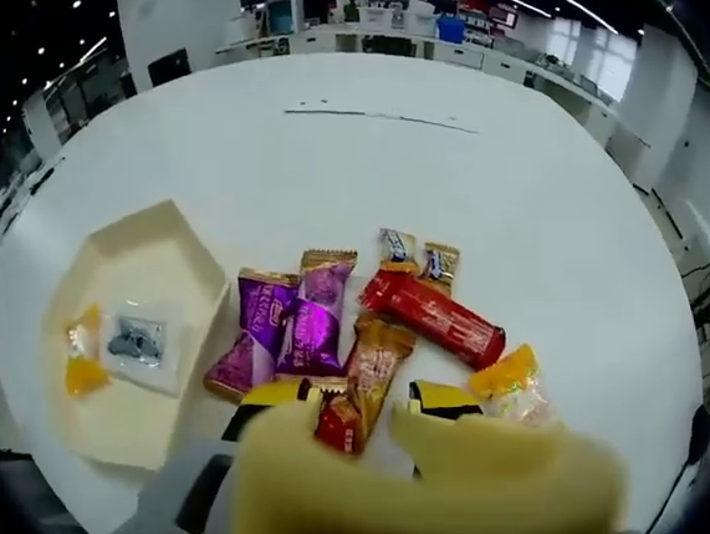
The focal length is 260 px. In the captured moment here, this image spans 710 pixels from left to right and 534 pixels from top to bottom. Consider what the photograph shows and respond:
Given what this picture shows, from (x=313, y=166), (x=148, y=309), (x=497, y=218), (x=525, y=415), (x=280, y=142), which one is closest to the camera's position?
(x=525, y=415)

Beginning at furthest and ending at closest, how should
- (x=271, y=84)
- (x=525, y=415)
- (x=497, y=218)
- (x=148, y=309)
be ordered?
(x=271, y=84) → (x=497, y=218) → (x=148, y=309) → (x=525, y=415)

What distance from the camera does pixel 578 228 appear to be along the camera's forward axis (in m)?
0.213

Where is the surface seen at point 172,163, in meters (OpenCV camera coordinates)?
(-0.249, -0.139, 0.273)

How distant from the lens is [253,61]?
683mm

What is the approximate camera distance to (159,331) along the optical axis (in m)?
0.132

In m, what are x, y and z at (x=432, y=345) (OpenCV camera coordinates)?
(0.046, 0.047, 0.149)

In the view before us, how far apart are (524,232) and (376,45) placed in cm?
313.9

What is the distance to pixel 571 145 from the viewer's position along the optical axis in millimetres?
356

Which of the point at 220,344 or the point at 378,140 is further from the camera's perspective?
the point at 378,140

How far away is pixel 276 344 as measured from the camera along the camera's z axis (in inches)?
5.15

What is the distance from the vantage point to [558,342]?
0.145 metres

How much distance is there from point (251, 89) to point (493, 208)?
536 mm

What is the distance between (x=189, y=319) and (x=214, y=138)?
11.16 inches

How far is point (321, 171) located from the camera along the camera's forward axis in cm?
24.5

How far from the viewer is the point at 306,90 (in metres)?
0.408

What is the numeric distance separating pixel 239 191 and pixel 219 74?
0.773 m

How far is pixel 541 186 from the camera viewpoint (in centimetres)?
25.2

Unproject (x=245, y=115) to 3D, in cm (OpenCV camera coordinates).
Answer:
(-17.8, -24.4, 34.6)

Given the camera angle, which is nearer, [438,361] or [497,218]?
[438,361]

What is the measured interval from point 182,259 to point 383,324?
158 mm

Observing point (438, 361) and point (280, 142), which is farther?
point (280, 142)
